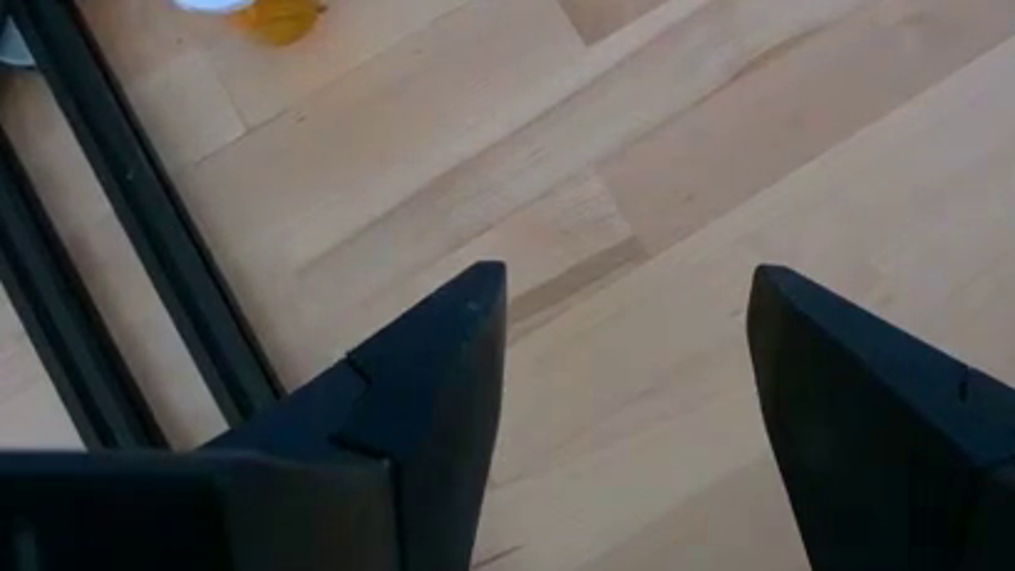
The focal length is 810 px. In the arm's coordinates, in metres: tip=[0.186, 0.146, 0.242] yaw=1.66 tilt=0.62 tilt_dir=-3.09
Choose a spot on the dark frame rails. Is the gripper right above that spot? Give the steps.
Dark frame rails: pixel (130, 184)
Where the gripper would land: (567, 367)
Gap right in the picture: about -0.185 m
Gap up in the picture: about 0.074 m
Picture right, in the arm's axes = (cos(yaw), sin(yaw)) = (cos(1.66), sin(1.66)) = (-0.089, 0.996)
Picture up, in the arm's axes = (-sin(yaw), cos(yaw)) = (-0.996, -0.089)
Move = gap right * picture right + gap up * picture up = -0.185 * (-0.089, 0.996) + 0.074 * (-0.996, -0.089) = (-0.057, -0.191) m
New position = tip + move = (0.186, 0.146) + (-0.057, -0.191) = (0.129, -0.045) m
Distance to move = sqrt((-0.057)^2 + (-0.191)^2) = 0.199 m
Lined up (within 0.02 m)? 0.199 >= 0.02, so no
